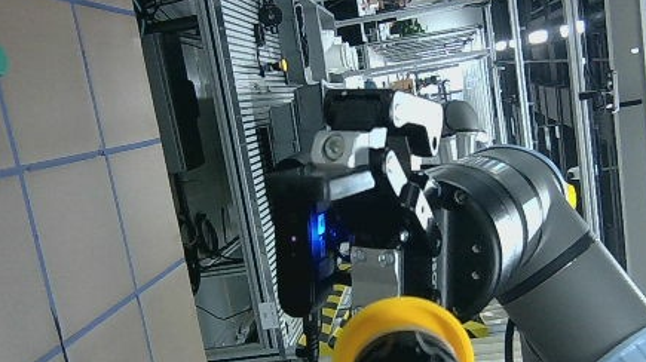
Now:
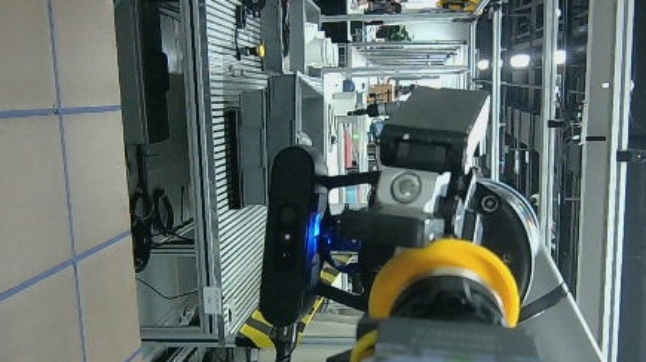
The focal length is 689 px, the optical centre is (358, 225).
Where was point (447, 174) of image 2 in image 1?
moved
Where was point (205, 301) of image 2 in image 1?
[262, 317]
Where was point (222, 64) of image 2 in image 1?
[248, 84]
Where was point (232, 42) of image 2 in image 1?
[254, 60]
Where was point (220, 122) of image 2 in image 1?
[253, 140]
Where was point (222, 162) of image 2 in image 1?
[260, 179]
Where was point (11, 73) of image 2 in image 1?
[56, 122]
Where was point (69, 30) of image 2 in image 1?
[103, 73]
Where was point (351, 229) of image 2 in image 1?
moved
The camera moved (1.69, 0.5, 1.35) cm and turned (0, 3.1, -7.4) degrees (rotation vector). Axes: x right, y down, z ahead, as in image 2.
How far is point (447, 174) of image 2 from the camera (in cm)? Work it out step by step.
Match in image 1: it moved, so can't triangulate
Estimated depth ~ 27.1 cm
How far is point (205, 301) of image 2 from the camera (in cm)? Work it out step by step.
Match in image 1: (262, 317)
Lens distortion: small
Corrected for the turn = (262, 317) rotated by (0, -3.1, 7.4) degrees = (213, 302)
Disparity in x = 213 - 205 = 8 px, too small to triangulate
Estimated depth ~ 194.2 cm
